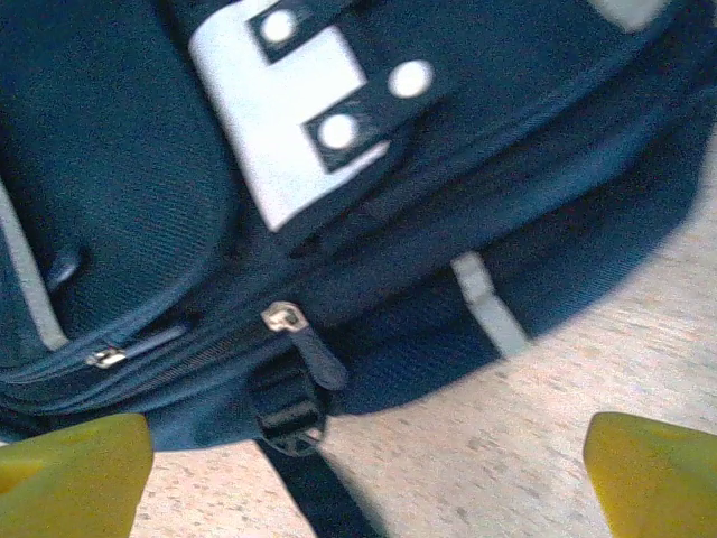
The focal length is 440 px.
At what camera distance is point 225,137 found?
0.181m

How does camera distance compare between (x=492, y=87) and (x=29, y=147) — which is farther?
(x=29, y=147)

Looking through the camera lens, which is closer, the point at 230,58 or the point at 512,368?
the point at 230,58

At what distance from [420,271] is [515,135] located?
0.207ft

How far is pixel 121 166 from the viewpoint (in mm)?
184

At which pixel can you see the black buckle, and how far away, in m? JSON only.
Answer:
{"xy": [289, 418], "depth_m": 0.183}

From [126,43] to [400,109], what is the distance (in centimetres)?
13.2

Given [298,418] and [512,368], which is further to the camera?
[512,368]

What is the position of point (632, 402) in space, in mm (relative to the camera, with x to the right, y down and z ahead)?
(126, 60, 200)

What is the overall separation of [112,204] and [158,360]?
0.068 metres

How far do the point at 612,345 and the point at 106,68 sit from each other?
0.268 m

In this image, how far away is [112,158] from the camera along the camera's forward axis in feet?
0.610

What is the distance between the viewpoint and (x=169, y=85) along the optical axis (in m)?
0.186

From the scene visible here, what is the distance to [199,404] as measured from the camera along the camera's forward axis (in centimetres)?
19.0

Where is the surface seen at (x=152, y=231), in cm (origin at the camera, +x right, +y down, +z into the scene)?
(-8.2, -1.7, 17.3)

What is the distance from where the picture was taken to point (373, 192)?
169mm

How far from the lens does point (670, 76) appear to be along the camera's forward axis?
0.162 meters

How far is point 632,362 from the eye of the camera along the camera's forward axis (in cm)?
20.4
